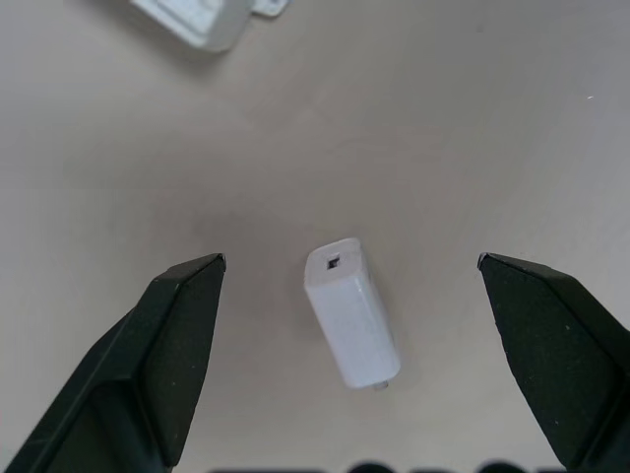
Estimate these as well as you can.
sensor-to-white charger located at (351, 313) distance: 5.3 inches
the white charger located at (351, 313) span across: 0.9 inches
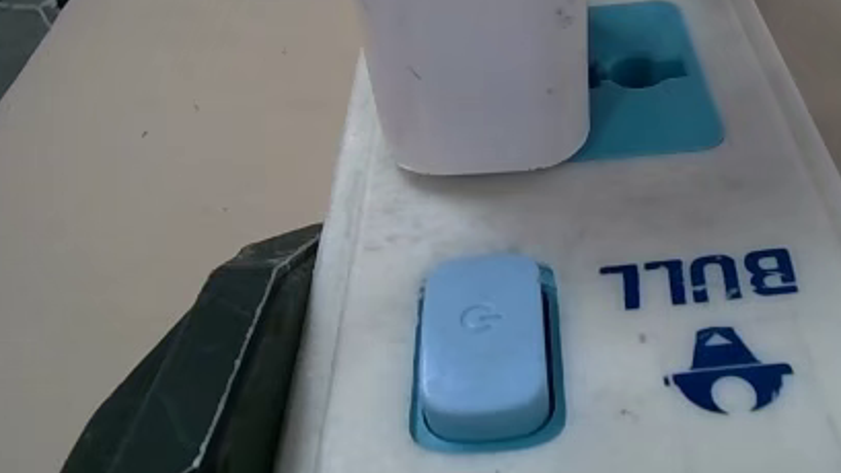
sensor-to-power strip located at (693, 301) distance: 2.9 inches
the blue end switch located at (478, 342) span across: 0.5 inches
